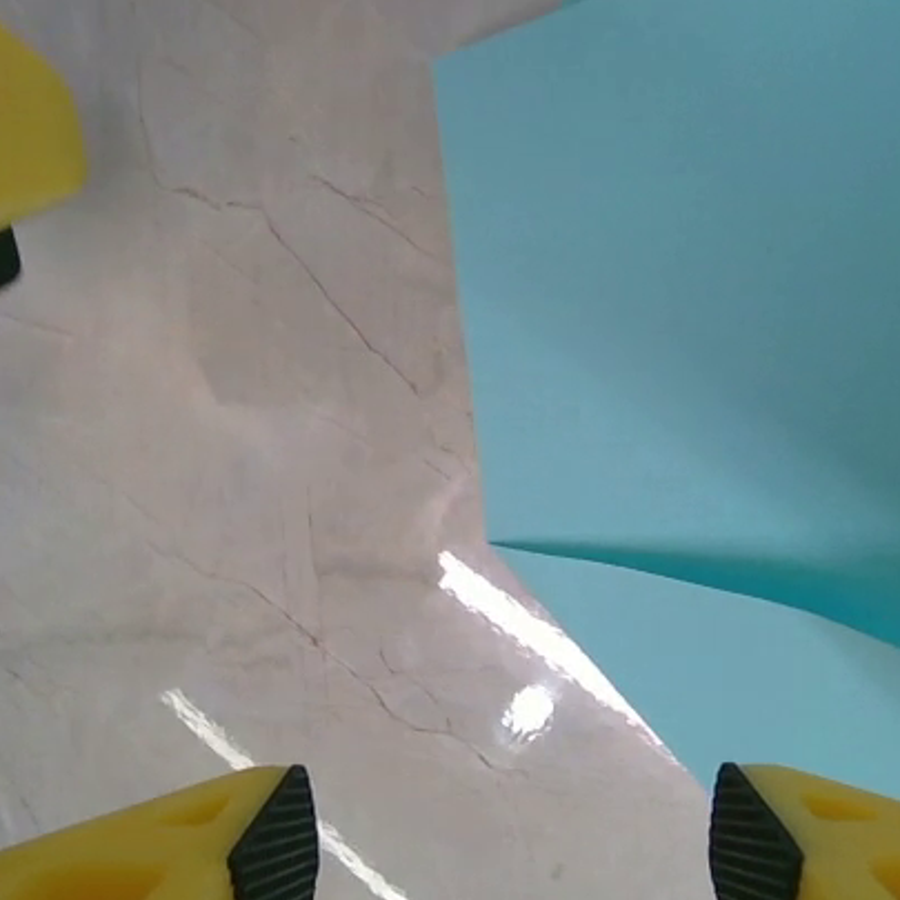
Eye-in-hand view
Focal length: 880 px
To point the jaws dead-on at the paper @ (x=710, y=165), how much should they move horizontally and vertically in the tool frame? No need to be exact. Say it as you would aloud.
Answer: Right: one inch, up: two inches
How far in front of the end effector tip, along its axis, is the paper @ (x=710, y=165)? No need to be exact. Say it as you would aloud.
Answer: Four inches
